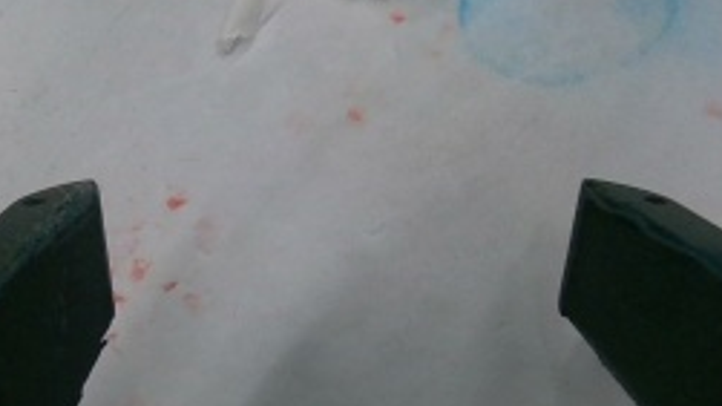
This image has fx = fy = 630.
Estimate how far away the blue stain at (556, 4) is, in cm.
12.9
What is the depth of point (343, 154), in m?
0.137
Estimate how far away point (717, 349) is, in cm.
6.9
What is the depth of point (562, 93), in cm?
12.9
